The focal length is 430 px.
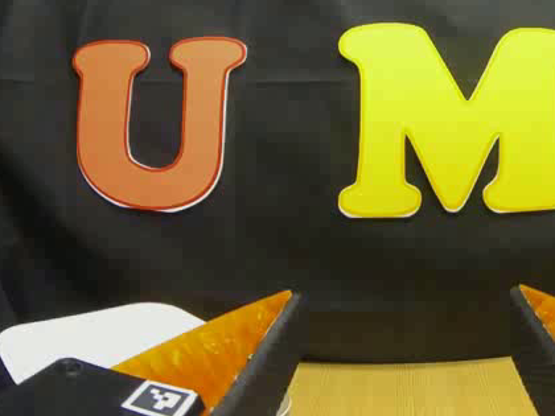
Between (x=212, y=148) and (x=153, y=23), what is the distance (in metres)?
0.247

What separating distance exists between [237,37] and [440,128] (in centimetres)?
32.8

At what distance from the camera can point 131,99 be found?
0.612 meters

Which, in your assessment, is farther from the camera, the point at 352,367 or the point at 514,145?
the point at 352,367

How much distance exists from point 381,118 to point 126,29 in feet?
1.443

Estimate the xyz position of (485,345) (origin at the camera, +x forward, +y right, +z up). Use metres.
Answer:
(0.592, 0.306, -0.267)

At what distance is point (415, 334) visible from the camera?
2.011ft

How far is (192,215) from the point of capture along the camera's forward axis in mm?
622

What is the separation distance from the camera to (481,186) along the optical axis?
52.2 centimetres

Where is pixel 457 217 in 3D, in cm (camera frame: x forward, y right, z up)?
(53.9, 24.2, -2.0)

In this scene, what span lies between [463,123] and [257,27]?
33.3 centimetres

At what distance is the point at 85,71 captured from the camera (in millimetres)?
620

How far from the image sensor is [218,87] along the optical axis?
1.908 ft

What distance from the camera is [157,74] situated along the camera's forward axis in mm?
599

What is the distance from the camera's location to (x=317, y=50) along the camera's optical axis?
0.542 m

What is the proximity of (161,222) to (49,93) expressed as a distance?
1.041 feet

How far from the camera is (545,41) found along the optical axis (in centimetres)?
45.4

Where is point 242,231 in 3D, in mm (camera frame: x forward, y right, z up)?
(613, -52, -40)

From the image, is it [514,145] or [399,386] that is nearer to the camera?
[514,145]

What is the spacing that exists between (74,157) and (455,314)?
65.2cm
